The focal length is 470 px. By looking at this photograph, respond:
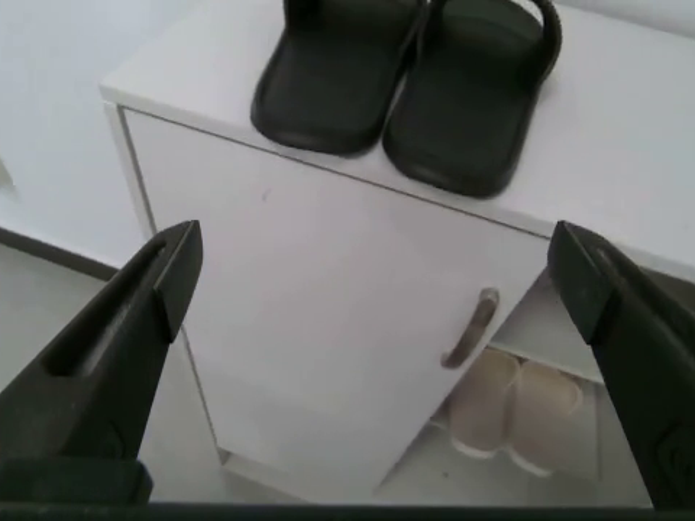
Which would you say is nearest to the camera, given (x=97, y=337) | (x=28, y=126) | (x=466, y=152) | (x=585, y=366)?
(x=97, y=337)

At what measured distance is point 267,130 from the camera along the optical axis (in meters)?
0.273

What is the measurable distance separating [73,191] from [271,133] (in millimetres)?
801

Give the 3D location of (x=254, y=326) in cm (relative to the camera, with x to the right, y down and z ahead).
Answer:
(-9.1, 6.4, 45.6)

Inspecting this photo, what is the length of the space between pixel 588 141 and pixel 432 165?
5.19 inches

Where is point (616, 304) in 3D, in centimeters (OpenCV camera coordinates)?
(5.6, 0.9, 9.7)

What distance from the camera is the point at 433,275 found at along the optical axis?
0.333 meters

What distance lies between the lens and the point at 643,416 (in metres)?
0.088

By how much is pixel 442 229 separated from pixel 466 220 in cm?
1.7

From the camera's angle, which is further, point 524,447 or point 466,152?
point 524,447

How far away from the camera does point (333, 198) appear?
30.2cm

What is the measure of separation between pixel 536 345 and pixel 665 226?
248 millimetres

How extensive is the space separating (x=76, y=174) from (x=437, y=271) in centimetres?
79.8

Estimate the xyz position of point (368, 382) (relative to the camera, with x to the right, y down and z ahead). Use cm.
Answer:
(2.1, 12.5, 48.2)

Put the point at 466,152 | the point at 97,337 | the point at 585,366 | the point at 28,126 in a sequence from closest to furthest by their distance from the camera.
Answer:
the point at 97,337 → the point at 466,152 → the point at 585,366 → the point at 28,126

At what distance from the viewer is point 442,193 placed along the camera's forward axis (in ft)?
0.919

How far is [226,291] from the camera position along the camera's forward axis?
42.0cm

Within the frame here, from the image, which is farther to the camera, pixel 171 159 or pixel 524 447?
pixel 524 447

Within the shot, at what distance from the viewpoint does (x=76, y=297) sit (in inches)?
42.67

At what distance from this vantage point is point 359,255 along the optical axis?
0.338m

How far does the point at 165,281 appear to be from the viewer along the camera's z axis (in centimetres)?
10.4

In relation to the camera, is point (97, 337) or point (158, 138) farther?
point (158, 138)

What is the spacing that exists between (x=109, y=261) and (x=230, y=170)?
0.875 meters
